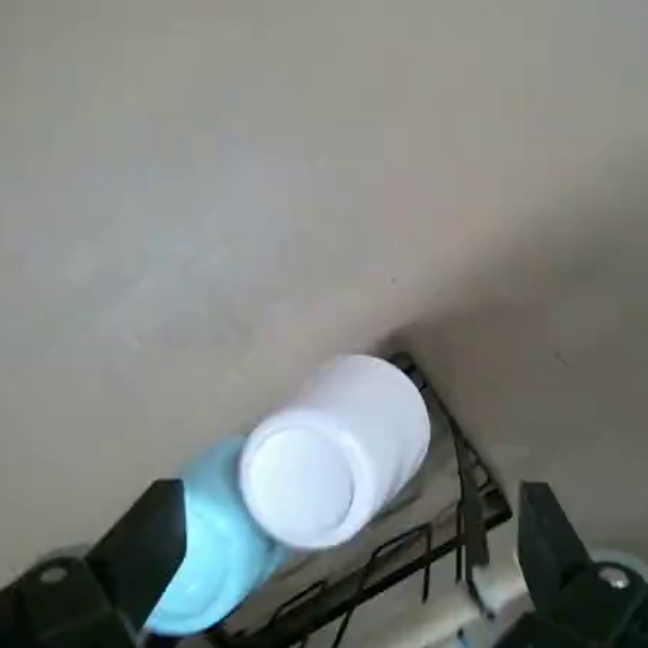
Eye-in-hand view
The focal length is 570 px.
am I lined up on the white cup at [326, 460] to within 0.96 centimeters no
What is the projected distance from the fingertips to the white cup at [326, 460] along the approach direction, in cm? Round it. 6
